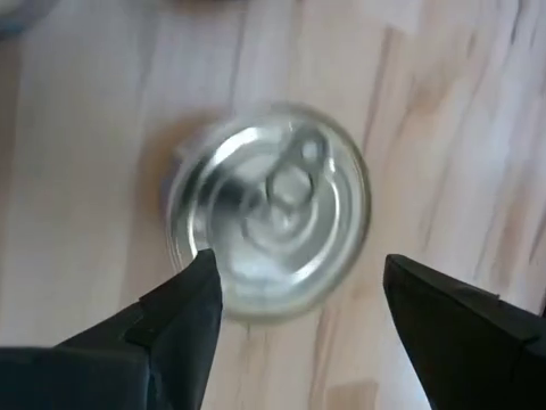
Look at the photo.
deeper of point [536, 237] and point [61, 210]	point [536, 237]
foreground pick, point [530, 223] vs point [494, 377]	point [494, 377]
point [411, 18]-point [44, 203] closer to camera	point [44, 203]
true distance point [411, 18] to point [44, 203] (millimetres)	197
